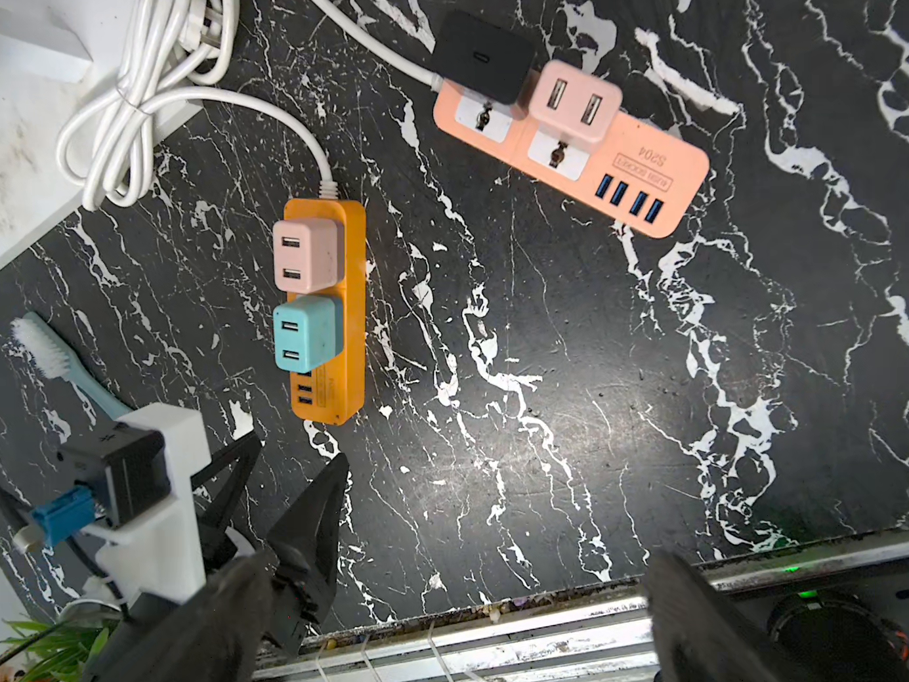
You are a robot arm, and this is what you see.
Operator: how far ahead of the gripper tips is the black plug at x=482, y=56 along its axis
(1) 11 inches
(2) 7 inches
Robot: (2)
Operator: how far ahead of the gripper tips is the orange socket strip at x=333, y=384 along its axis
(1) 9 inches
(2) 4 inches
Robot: (1)
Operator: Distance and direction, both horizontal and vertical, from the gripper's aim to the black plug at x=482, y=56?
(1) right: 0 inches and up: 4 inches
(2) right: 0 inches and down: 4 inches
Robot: (1)
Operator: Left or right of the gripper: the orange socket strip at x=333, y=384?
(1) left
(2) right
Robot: (1)
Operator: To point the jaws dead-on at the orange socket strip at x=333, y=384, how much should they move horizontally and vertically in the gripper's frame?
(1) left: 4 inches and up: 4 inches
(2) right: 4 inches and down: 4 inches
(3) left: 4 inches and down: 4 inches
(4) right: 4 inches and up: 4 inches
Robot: (3)
